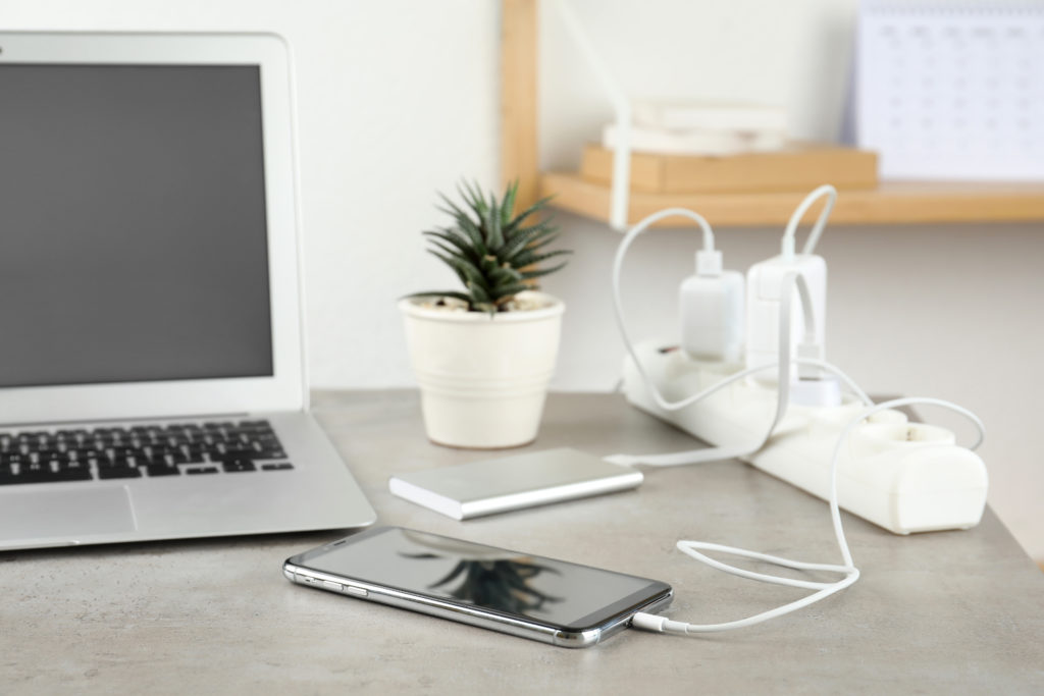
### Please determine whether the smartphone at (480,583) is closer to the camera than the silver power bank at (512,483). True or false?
true

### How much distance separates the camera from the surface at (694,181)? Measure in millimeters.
982 millimeters

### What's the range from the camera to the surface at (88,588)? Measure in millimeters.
627 millimeters

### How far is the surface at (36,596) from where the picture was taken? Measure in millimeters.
619 millimeters

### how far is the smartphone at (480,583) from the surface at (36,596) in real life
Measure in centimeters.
15.6 centimeters

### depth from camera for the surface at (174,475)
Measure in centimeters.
71.8 centimeters

